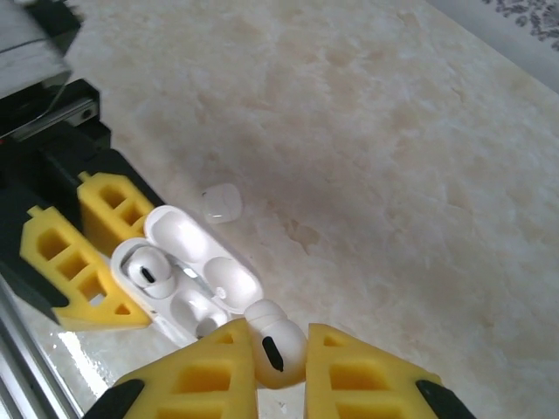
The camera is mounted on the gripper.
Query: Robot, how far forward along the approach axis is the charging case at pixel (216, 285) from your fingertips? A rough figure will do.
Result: 0.05 metres
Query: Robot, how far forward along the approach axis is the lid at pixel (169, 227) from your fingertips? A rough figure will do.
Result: 0.06 metres
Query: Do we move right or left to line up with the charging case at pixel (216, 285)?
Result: Left
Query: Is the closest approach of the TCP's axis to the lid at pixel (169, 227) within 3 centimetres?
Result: No
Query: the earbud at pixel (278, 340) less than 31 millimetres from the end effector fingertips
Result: Yes
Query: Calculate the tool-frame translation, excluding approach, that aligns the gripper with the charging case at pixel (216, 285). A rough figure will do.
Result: 0.03 metres left; 0.02 metres down
